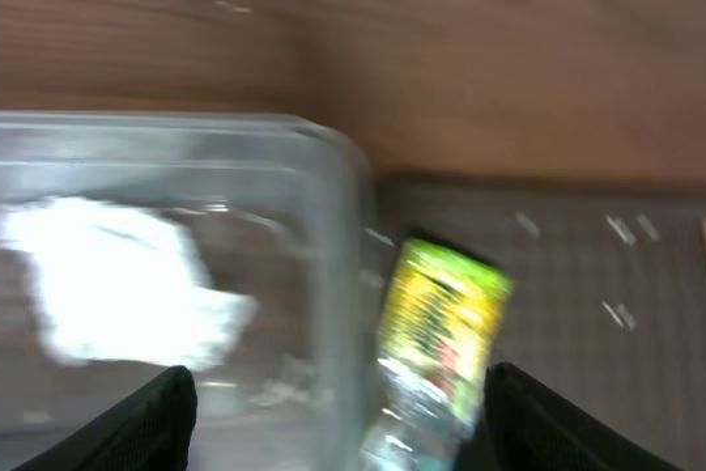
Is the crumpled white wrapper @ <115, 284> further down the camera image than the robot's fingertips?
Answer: No.
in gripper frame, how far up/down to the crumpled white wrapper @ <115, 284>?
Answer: 3.6cm down.
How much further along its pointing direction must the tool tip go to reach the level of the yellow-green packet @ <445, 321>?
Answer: 11.9cm.
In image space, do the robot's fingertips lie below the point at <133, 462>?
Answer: No.
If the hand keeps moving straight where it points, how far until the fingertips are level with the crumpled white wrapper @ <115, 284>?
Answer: 9.8cm.
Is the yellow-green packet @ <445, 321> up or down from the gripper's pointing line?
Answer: Down.
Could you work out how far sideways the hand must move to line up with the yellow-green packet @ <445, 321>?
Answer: 5.8cm to the right.
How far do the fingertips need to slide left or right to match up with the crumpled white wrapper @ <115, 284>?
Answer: 10.6cm to the left.
